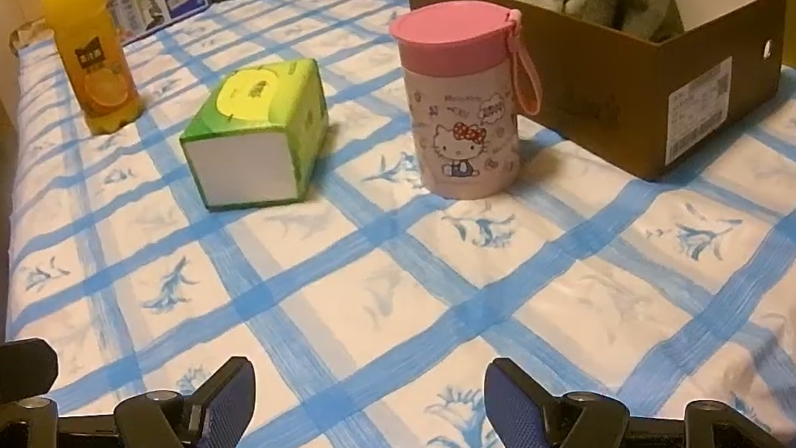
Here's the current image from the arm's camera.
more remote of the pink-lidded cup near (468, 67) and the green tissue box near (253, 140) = The green tissue box.
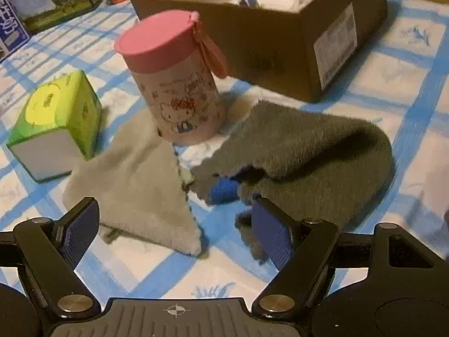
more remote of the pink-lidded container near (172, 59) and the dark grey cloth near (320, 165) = The pink-lidded container.
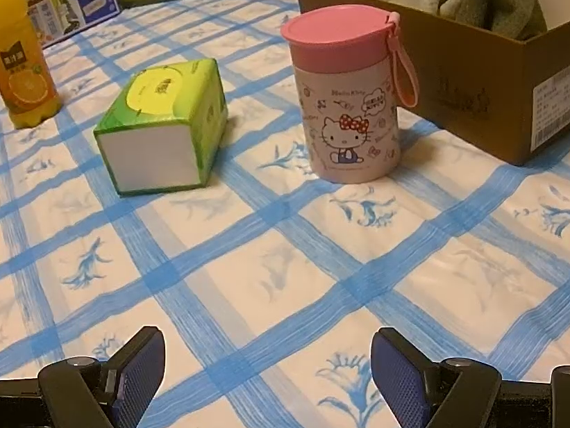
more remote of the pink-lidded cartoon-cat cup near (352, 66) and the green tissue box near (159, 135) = The green tissue box.
